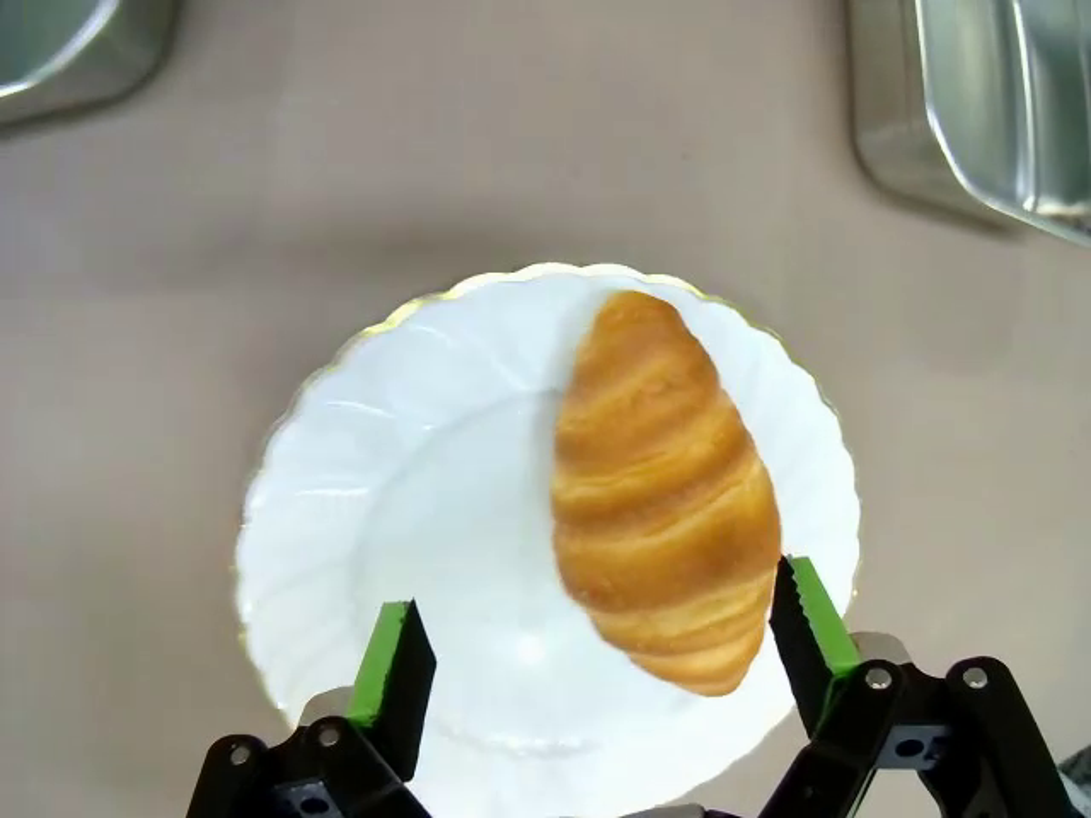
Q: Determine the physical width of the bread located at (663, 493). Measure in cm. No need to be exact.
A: Approximately 7 cm.
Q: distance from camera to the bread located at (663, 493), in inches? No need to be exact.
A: Estimated at 6 in.
